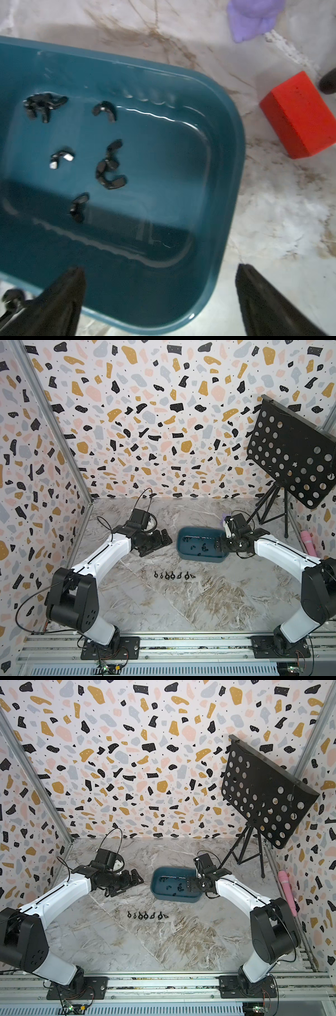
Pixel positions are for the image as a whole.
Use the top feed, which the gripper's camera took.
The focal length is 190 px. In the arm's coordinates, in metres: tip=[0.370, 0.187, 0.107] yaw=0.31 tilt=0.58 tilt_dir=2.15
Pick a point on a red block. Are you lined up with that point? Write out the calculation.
Red block: pixel (300, 116)
Going straight down, the gripper lands at: (178, 232)
Error right in the image ≈ 0.097 m
Error up in the image ≈ 0.092 m
Image right, in the arm's axes = (cos(yaw), sin(yaw)) = (cos(0.31), sin(0.31)) = (0.952, 0.305)
Image up, in the arm's axes = (-sin(yaw), cos(yaw)) = (-0.305, 0.952)
Move = error right × image right + error up × image up = 0.097 × (0.952, 0.305) + 0.092 × (-0.305, 0.952) = (0.064, 0.117) m
Goal = tip + move = (0.370, 0.187) + (0.064, 0.117) = (0.434, 0.304) m
Distance to move = √(0.064² + 0.117²) = 0.133 m
Lined up (within 0.02 m)? 0.133 ≥ 0.02, so no
